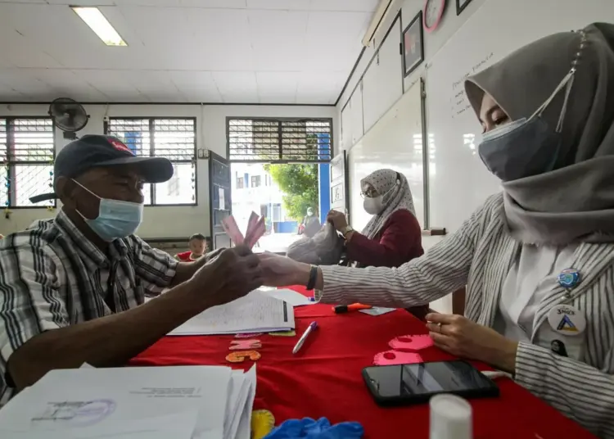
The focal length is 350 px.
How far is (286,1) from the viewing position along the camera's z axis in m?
3.18

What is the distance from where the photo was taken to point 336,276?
1.11 m

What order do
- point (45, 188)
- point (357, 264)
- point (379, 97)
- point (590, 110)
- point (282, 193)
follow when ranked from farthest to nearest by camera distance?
1. point (282, 193)
2. point (45, 188)
3. point (379, 97)
4. point (357, 264)
5. point (590, 110)

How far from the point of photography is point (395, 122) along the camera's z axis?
3068 millimetres

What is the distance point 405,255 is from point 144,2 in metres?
3.13

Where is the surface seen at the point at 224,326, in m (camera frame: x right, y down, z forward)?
(-0.24, 0.31, 1.02)

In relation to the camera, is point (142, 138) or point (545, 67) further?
point (142, 138)

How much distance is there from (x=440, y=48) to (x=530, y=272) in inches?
72.5

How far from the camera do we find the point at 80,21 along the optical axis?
345 cm

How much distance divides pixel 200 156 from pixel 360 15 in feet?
11.4

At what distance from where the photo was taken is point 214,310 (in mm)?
1183

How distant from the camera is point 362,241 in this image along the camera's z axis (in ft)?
6.63

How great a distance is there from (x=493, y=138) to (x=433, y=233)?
58.9 inches

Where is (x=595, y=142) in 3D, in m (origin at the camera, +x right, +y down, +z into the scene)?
(0.68, -0.18, 0.84)

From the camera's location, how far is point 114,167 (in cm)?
123

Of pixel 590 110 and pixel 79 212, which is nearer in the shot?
pixel 590 110

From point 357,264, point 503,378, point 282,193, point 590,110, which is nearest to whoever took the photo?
point 503,378

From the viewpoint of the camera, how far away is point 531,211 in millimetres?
907

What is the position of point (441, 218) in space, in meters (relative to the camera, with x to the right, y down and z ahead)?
(0.91, -0.01, 2.40)

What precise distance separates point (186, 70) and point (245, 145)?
5.51ft

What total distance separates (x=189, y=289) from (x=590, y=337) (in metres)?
0.85

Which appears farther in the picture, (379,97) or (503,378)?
(379,97)

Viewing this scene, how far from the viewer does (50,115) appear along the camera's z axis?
5637 mm
